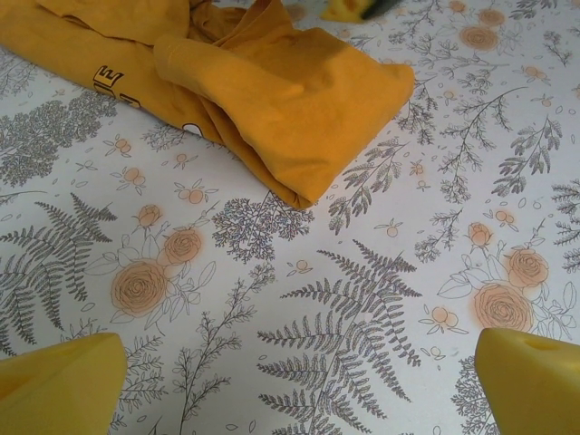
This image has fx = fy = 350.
Checking: how far is the amber-orange t-shirt at pixel <272, 100> from point <510, 215> in millimeters?
Approx. 203 millimetres.

Find the distance between the amber-orange t-shirt at pixel <272, 100> and the camera. Give it in millimeters.
Approx. 264 millimetres.

depth of point <419, 354>
Give it in millimeters.
Approx. 225 millimetres.

